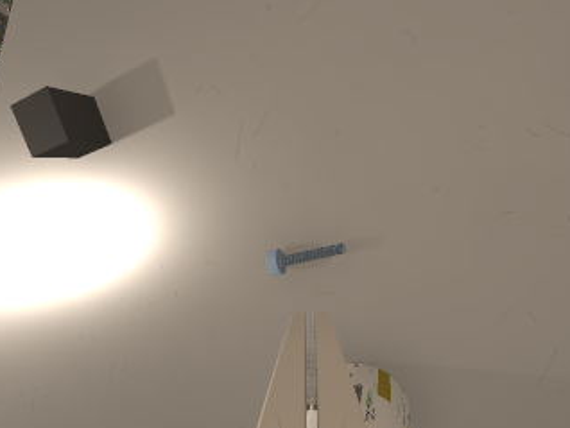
Does the TCP fall short of the bolt after 10 cm along its heading? Answer: no
How far in the gripper's pointing direction does the cube lie beyond the fingertips? Answer: 13.6 cm in the pointing direction.
left or right for the cube Answer: Left, that's it.
For alignment with the bolt, is a left correction of the hand required? Answer: yes
Say the depth of point column 552, row 149. Answer: About 18.8 cm from the camera.
Is point column 552, row 149 left or right of the gripper, and by how much? Answer: Maybe 14.2 cm to the right.
